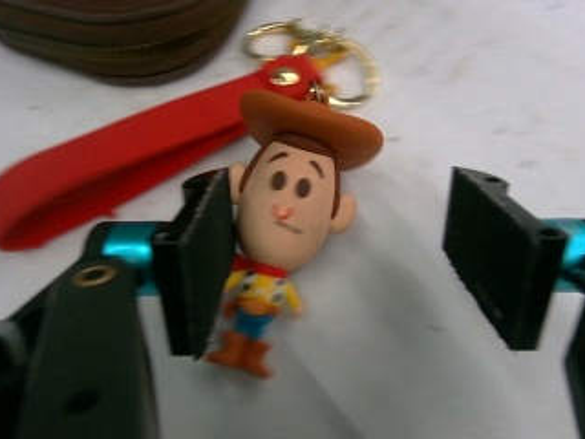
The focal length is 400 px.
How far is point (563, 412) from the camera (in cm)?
9.6
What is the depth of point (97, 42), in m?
0.13
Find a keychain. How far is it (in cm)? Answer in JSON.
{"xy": [64, 187], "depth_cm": 10.8}
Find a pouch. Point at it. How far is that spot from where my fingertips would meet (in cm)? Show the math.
Where the fingertips would meet: pixel (339, 242), depth ≈ 11.2 cm
Pouch: pixel (136, 41), depth ≈ 12.7 cm
Forward = object depth - fingertip depth = 12.7 - 11.2 = 1.5 cm
Right of the fingertips ≈ -6.4 cm
Down from the fingertips ≈ -6.4 cm
Total distance = √(forward² + right² + down²) = √(1.5² + (-6.4)² + (-6.4)²) = 9.2 cm
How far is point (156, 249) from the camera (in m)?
0.06
